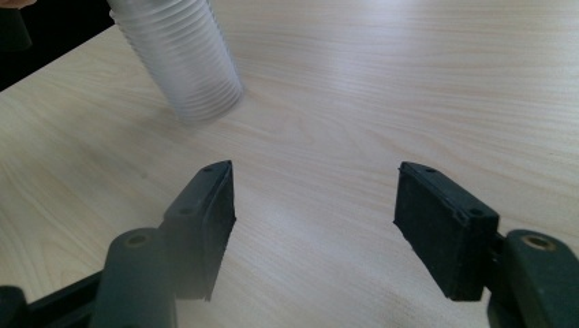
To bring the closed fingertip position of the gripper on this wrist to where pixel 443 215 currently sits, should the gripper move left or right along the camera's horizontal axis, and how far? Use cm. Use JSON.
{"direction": "right", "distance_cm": 3.1}

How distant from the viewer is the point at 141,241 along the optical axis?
0.067 meters

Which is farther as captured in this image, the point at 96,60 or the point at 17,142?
the point at 96,60

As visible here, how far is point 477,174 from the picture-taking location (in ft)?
0.553

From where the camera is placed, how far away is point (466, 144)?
0.603 feet

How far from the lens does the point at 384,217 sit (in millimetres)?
165

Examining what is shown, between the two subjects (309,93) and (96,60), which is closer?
(309,93)

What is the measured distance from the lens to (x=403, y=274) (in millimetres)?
144

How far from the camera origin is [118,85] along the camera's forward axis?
365mm

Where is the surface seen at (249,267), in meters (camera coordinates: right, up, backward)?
(-0.022, -0.058, -0.166)

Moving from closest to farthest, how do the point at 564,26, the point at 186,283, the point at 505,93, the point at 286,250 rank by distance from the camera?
the point at 186,283 → the point at 286,250 → the point at 505,93 → the point at 564,26

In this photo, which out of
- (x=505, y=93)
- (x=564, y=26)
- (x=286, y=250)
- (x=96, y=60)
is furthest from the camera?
(x=96, y=60)

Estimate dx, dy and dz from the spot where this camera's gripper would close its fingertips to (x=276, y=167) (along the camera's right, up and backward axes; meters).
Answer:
(-0.018, 0.004, -0.098)

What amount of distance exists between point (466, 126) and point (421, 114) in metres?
0.030

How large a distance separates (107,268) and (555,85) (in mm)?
265

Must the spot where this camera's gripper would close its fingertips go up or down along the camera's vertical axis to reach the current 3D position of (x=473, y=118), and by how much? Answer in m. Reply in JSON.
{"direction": "up", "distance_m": 0.037}

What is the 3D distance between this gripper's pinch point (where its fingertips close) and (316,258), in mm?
65

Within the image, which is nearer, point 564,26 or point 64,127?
point 564,26

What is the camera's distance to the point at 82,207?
9.16 inches

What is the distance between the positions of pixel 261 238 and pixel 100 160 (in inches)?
7.35

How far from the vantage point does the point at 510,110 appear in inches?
7.61

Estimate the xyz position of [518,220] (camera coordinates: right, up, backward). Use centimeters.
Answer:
(11.4, -2.8, -14.7)

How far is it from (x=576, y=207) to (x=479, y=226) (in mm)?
124

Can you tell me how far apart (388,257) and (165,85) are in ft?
0.686

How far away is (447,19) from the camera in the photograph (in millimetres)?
282

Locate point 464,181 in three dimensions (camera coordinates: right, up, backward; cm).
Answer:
(10.0, -1.0, -16.8)
